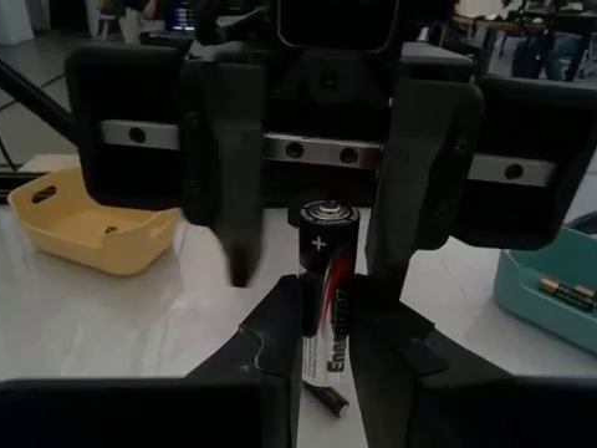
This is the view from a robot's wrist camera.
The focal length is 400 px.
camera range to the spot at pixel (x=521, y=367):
33.8 cm
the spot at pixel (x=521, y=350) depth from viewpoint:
35.4 cm
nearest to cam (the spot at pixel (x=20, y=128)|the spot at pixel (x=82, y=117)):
the spot at pixel (x=82, y=117)
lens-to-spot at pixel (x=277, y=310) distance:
8.3 cm
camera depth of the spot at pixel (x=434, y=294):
41.1 cm
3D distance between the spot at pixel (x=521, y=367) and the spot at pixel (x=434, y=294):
10.0 cm
